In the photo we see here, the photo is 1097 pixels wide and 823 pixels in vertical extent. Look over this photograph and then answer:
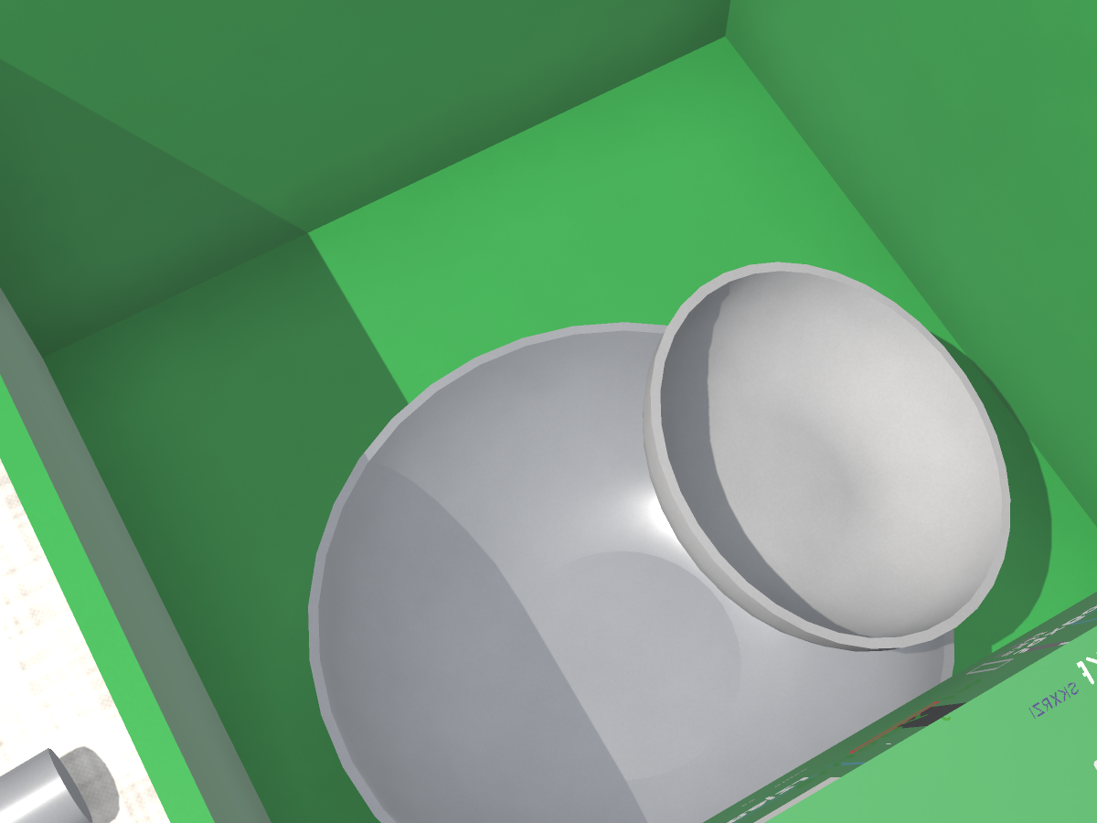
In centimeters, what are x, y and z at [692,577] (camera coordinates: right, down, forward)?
(4.8, 5.5, 55.5)

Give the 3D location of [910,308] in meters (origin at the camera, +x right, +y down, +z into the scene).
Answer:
(0.130, -0.037, 0.603)

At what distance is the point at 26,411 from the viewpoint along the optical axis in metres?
0.373

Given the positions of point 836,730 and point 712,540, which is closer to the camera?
point 712,540

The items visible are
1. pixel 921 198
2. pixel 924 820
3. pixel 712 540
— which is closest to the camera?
pixel 924 820

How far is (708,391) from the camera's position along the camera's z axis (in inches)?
19.47

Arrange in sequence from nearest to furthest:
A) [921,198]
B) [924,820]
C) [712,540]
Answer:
[924,820], [712,540], [921,198]

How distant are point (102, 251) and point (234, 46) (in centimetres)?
9.4

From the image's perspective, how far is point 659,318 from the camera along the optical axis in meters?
0.601

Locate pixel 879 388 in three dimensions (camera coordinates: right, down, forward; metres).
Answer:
(0.101, -0.007, 0.513)

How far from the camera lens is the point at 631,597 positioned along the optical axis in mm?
552

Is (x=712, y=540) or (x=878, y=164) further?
(x=878, y=164)

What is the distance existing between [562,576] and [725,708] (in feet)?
0.224

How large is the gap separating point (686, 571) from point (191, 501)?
16.9cm

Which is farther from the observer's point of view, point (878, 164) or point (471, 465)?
point (878, 164)

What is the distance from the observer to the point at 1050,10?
455 millimetres

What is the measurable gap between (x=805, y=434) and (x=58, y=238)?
24.8 cm

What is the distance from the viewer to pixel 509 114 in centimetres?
62.1

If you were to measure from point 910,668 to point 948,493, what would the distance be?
54 mm

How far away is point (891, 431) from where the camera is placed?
0.512 metres

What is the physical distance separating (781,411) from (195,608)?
0.204 meters

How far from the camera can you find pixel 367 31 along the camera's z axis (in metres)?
0.537

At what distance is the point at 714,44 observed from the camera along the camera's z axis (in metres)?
0.653
